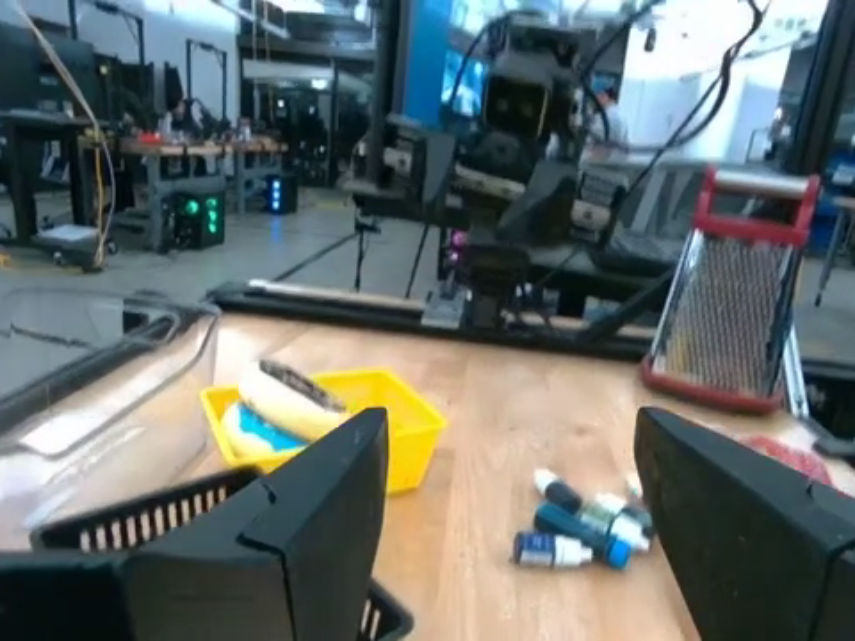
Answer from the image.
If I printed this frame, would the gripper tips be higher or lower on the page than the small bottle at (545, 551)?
higher
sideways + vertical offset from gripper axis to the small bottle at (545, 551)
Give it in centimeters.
4.4 cm to the right / 19.7 cm down
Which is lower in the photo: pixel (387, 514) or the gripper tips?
pixel (387, 514)
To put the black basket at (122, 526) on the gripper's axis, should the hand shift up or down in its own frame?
down
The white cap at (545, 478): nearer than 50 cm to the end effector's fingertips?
yes
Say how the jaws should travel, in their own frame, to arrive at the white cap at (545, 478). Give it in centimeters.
5.7 cm to the right / 20.5 cm down / 28.3 cm forward
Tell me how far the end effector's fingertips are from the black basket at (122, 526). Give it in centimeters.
27.0 cm
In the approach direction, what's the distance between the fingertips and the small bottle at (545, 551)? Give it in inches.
7.6 in
